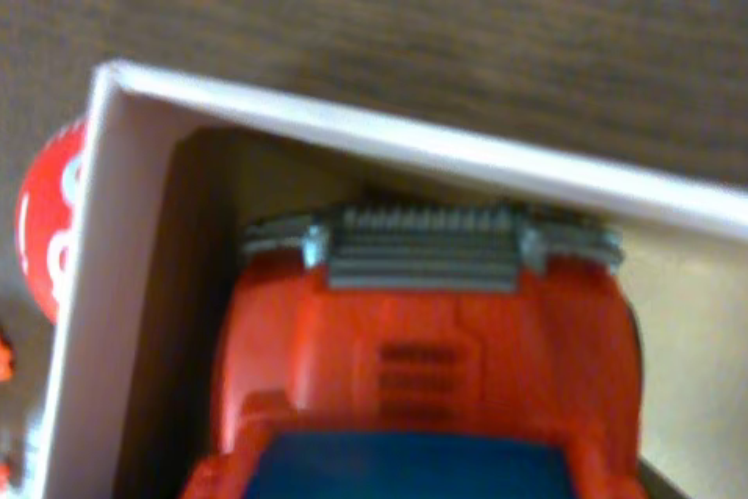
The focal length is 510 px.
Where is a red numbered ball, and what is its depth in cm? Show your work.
Location: (50, 190)
Opposite edges: (37, 300), (55, 136)
Span in the image = sqrt((55 - 37)^2 + (300 - 136)^2) = 165 px
Actual span ≈ 3.6 cm
Distance = focal length * actual span / span in the image = 510 * 3.6 / 165 = 11.1 cm
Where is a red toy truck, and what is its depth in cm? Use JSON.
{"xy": [429, 368], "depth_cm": 6.6}
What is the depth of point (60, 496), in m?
0.064
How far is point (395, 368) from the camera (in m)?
0.066
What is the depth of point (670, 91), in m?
0.136
